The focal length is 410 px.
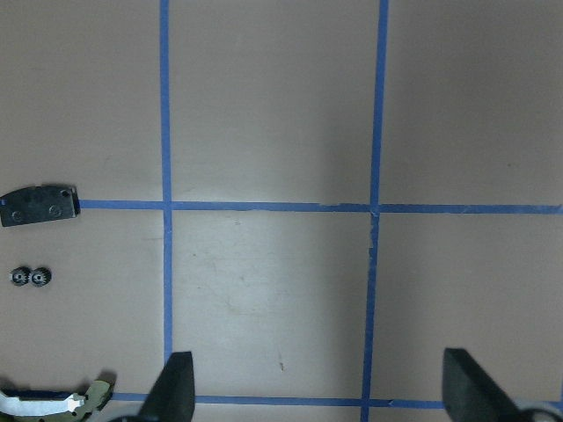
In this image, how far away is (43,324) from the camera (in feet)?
1.54

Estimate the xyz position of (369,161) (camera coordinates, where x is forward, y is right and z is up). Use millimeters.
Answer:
(466, 97, 56)

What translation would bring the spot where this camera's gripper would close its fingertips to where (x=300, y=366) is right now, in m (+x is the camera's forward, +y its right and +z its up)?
(0.332, 0.006, -0.130)

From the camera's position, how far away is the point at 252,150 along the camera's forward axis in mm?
458

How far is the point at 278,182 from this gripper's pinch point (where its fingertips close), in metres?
0.32

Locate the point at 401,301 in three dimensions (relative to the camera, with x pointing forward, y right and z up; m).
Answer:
(0.489, 0.140, -0.110)

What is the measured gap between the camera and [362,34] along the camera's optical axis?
17.66 inches

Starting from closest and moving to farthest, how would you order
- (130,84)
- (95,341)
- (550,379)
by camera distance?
(130,84), (95,341), (550,379)

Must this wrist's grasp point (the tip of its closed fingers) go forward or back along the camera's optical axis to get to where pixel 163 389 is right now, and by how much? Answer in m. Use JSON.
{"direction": "back", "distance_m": 0.042}

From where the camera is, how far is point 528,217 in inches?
19.09

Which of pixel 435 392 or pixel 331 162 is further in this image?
pixel 435 392

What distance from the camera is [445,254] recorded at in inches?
19.08

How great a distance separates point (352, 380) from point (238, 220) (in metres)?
0.24

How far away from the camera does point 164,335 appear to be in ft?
1.57

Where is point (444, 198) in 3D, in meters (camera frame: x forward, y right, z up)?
(0.476, 0.186, 0.014)

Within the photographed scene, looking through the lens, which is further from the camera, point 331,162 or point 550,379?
point 550,379

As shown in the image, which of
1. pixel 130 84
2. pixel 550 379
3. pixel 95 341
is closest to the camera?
pixel 130 84

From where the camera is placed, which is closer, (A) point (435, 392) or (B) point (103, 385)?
(B) point (103, 385)

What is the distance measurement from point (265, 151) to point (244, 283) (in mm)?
155

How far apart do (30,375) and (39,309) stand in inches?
3.26

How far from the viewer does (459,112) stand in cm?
46.5

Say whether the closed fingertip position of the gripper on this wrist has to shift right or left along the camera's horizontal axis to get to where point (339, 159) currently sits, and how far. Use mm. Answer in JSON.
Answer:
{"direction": "right", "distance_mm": 51}

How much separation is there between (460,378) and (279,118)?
366 mm

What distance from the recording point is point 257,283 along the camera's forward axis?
477mm

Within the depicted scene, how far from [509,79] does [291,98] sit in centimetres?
25.1

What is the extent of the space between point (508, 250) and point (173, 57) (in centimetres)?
44.6

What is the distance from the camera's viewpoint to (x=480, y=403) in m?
0.12
